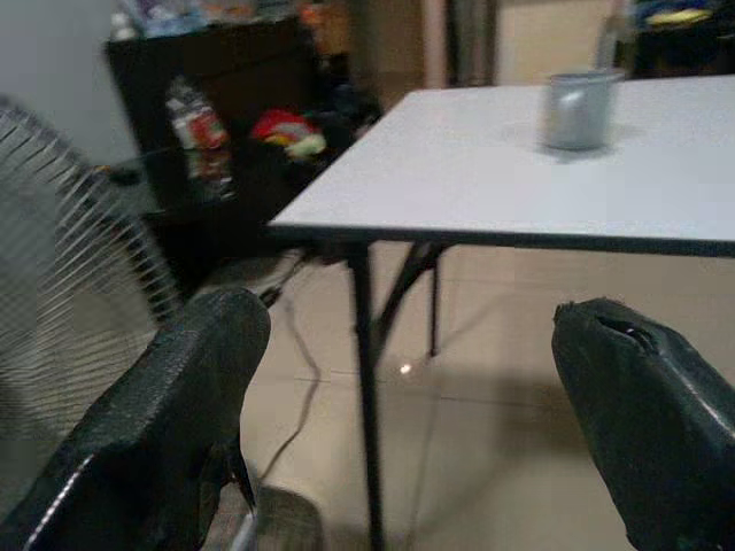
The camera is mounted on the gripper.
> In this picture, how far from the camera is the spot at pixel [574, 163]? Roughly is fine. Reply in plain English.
The distance between the camera and the spot at pixel [574, 163] comes out to 49 centimeters.
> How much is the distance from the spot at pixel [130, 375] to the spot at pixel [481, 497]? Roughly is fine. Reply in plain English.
Straight-line distance, the spot at pixel [130, 375] to the spot at pixel [481, 497]: 91 centimeters.
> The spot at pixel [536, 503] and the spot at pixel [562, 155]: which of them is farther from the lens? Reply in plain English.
Checking the spot at pixel [536, 503] against the spot at pixel [562, 155], the farther from the camera turns out to be the spot at pixel [536, 503].
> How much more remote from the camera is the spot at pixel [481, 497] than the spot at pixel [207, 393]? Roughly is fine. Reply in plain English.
The spot at pixel [481, 497] sits deeper in the scene than the spot at pixel [207, 393], by 78 centimeters.
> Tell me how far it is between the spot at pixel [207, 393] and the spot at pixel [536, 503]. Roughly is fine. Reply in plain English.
Measured point to point, the spot at pixel [207, 393] and the spot at pixel [536, 503] are 92 centimeters apart.
